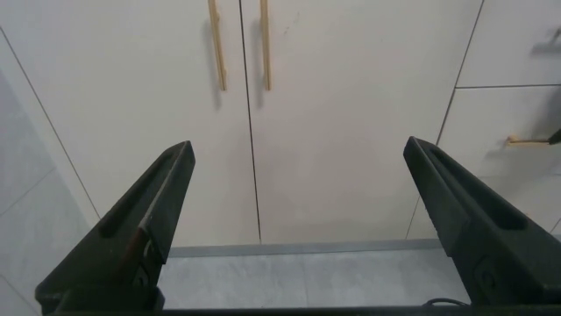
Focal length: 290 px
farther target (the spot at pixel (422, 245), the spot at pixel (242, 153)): the spot at pixel (422, 245)
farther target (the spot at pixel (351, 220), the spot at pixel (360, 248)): the spot at pixel (360, 248)
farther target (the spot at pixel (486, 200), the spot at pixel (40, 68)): the spot at pixel (40, 68)
